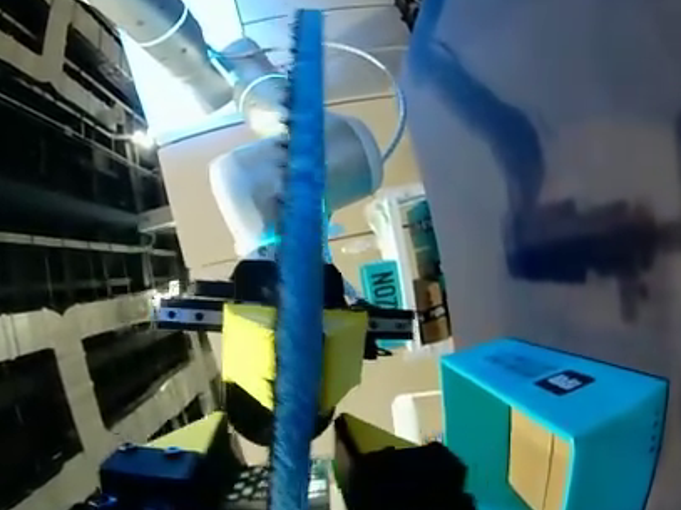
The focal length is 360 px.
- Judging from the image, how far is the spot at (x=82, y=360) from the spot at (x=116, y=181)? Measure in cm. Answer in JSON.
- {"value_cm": 302.6}
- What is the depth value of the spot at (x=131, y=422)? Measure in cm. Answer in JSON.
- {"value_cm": 442.5}
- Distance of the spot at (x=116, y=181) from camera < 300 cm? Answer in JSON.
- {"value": false}
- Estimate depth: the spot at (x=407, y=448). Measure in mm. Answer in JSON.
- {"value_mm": 89}
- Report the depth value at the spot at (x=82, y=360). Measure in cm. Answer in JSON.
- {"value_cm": 378.5}
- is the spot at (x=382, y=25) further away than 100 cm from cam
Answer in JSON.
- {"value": true}
